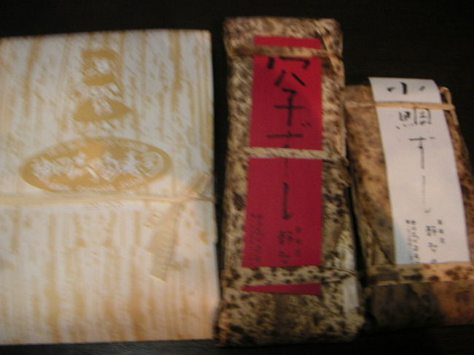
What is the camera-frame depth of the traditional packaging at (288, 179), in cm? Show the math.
Edge pixels: (290, 18), (290, 342)
Actual span parallel to the image plane ≈ 21.9 cm
Apparent span = 342 - 18 = 324 px
Focal length ≈ 520 px
Distance = focal length × actual span / apparent span = 520 × 21.9 / 324 = 35.1 cm
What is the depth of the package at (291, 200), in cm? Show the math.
Edge pixels: (291, 18), (291, 341)
Actual span parallel to the image plane ≈ 21.8 cm
Apparent span = 341 - 18 = 323 px
Distance = focal length × actual span / apparent span = 520 × 21.8 / 323 = 35.1 cm
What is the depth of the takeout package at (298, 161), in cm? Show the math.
Edge pixels: (290, 18), (290, 341)
Actual span parallel to the image plane ≈ 21.9 cm
Apparent span = 341 - 18 = 323 px
Distance = focal length × actual span / apparent span = 520 × 21.9 / 323 = 35.3 cm
